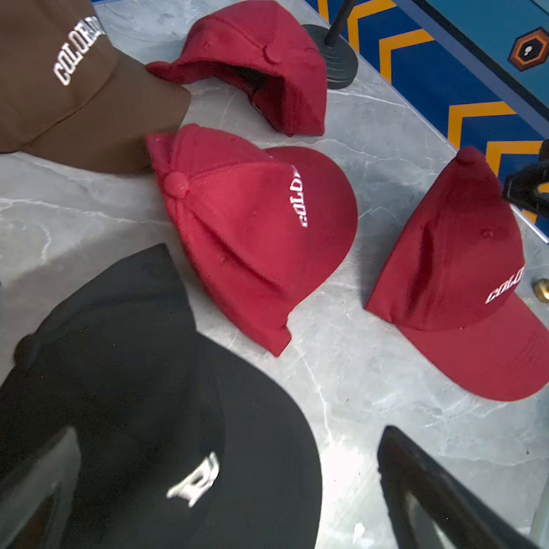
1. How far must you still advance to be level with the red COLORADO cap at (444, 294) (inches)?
7.2 inches or so.
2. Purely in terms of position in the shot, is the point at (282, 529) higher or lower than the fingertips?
In the shot, the point at (282, 529) appears lower than the fingertips.
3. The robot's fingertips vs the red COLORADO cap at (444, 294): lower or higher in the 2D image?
In the 2D image, the robot's fingertips appear lower than the red COLORADO cap at (444, 294).
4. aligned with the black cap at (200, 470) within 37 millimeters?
no
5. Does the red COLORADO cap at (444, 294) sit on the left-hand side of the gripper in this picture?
no
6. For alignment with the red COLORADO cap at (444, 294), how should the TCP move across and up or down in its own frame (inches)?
Move 7.8 inches to the right and 2.4 inches down.
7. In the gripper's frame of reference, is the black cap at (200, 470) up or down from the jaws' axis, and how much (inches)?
The gripper's vertical error to the black cap at (200, 470), expressed in its own frame, is 3.3 inches down.
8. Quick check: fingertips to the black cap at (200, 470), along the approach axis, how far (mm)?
44 millimeters.
